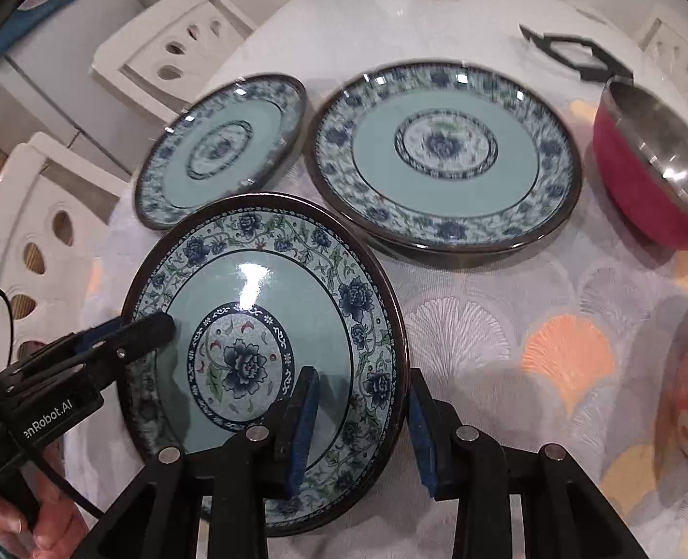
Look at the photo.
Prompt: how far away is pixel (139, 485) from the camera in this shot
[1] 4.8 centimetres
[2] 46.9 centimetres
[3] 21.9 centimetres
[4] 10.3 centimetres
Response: 1

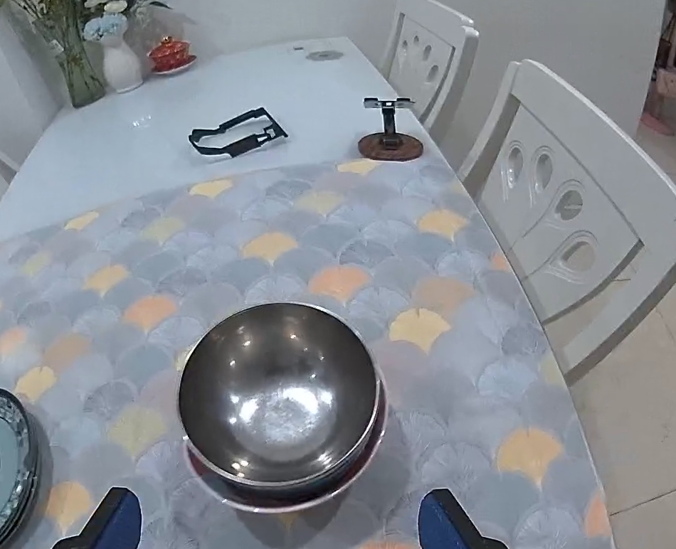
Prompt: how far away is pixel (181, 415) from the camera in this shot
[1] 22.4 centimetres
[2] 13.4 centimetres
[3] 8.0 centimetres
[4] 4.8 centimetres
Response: 1

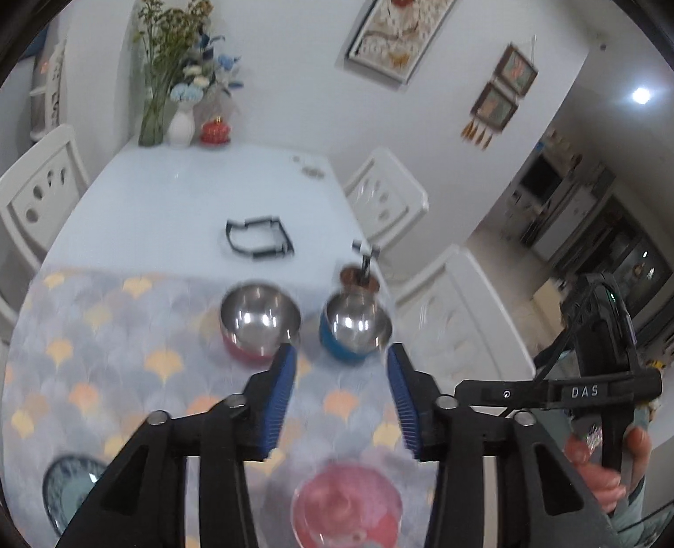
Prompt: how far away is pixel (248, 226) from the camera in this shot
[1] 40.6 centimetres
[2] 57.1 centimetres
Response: 2

